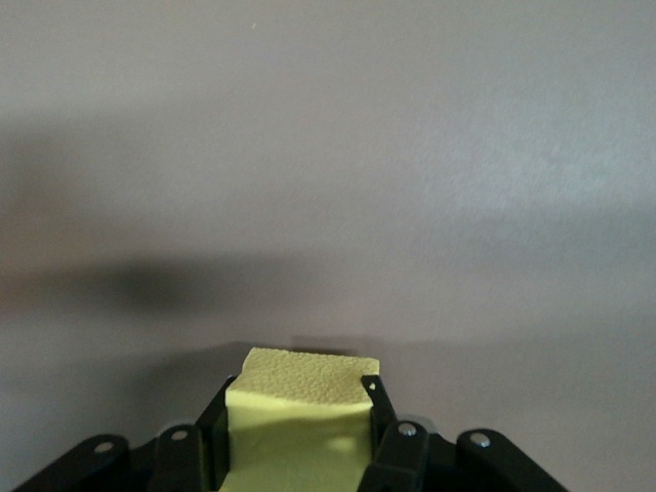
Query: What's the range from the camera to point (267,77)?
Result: It's 21.1 centimetres away.
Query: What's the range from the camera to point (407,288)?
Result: It's 21.1 centimetres away.
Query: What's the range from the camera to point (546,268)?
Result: It's 20.5 centimetres away.
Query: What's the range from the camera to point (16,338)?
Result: It's 22.8 centimetres away.
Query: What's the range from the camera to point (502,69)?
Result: It's 20.2 centimetres away.
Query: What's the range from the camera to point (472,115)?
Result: It's 20.4 centimetres away.
